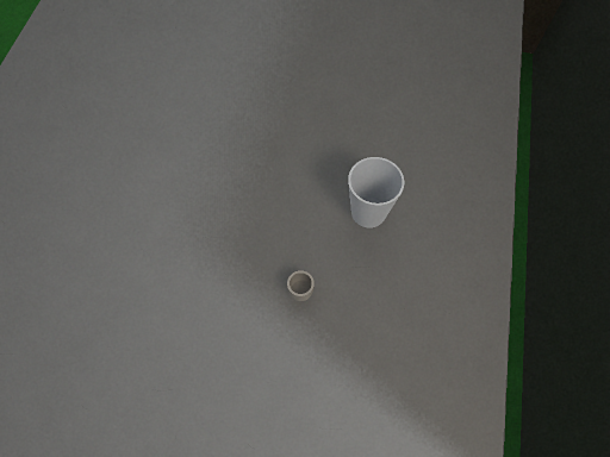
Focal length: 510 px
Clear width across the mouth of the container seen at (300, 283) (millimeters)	31 mm
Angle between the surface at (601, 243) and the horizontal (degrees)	90°
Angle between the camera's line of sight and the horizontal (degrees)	65°
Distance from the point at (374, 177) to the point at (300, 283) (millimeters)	193 mm
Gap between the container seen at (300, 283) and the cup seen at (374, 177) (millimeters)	116 mm
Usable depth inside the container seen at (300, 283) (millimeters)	28 mm
